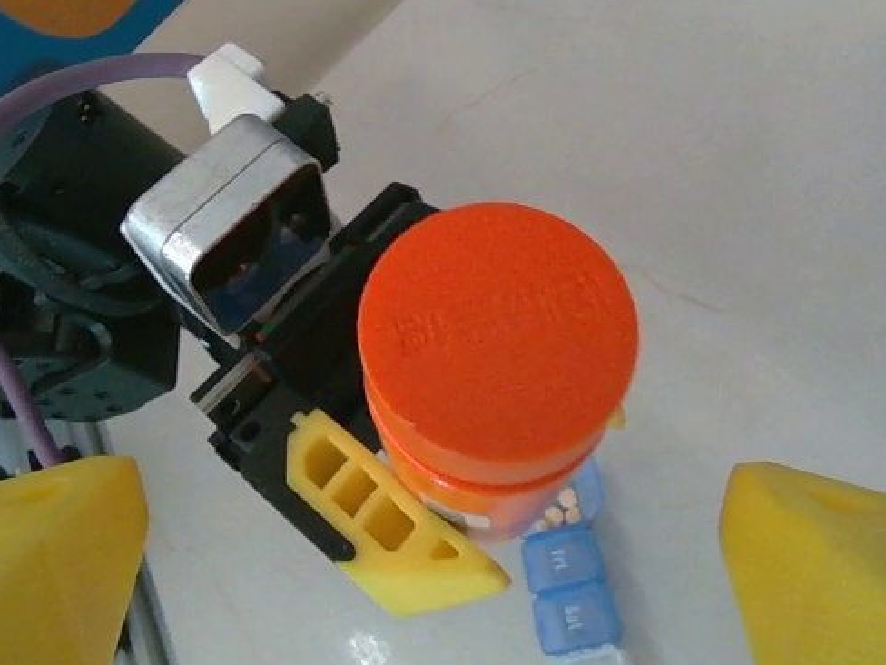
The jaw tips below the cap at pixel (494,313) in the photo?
Yes.

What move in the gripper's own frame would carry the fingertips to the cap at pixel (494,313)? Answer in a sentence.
In the end effector's own frame, reaching the cap at pixel (494,313) takes a move of 1.1 cm right, 0.6 cm up and 3.5 cm forward.

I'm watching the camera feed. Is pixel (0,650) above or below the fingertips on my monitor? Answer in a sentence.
In the image, pixel (0,650) is below the fingertips.

